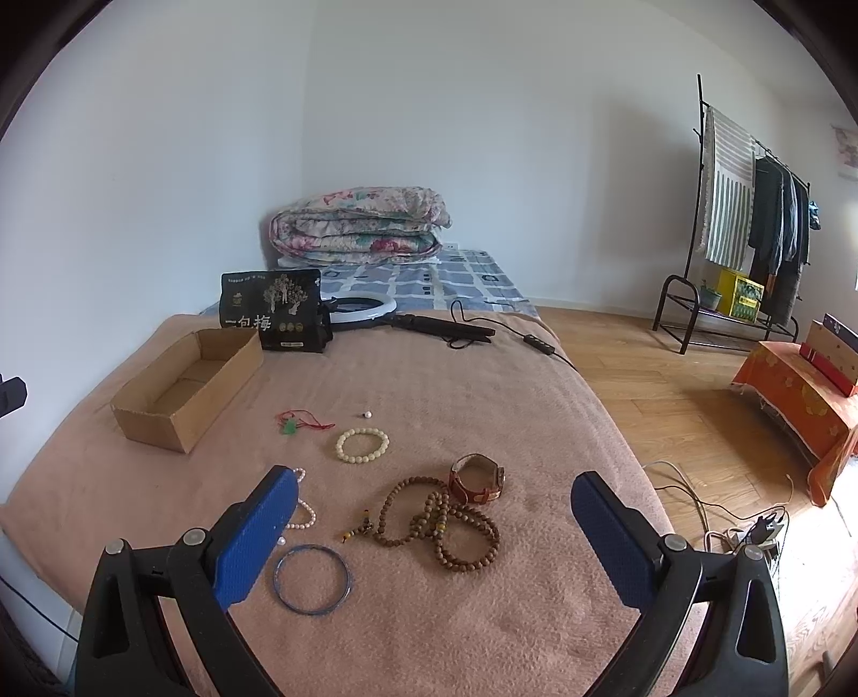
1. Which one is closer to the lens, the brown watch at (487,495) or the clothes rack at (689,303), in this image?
The brown watch is closest.
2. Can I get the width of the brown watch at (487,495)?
It measures about 5.6 centimetres.
